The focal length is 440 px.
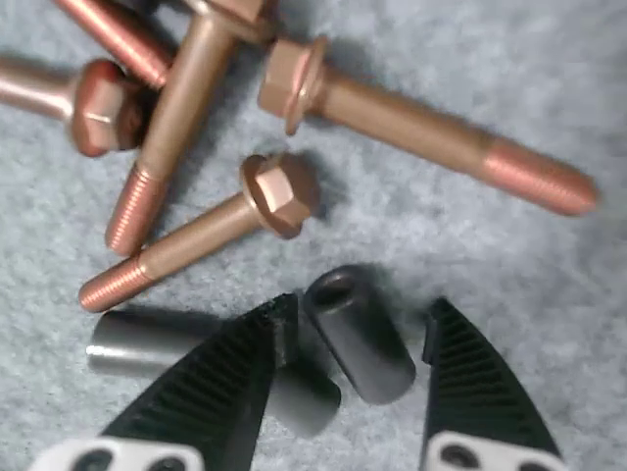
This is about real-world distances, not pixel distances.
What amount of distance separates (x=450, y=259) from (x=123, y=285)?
3.39 inches

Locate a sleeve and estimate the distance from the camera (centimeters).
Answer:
[367, 343], 10.9 centimeters

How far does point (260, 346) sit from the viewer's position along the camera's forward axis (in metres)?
0.106

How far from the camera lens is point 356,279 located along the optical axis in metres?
0.112

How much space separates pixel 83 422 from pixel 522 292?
0.152m

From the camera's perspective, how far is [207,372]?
0.319 feet

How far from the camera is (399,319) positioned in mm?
125

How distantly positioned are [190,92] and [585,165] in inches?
3.51

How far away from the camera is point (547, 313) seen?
0.121m

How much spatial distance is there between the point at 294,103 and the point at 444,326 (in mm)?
62

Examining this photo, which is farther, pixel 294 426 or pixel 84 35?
pixel 294 426

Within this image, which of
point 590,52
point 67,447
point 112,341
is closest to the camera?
point 67,447

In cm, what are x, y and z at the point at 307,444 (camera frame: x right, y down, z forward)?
(-0.5, 7.2, 15.3)

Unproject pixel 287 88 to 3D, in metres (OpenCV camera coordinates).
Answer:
(-0.007, -0.028, 0.084)

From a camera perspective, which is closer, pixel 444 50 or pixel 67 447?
pixel 67 447

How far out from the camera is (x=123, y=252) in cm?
11.4

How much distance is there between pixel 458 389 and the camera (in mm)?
89

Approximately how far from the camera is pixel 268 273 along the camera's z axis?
0.399ft
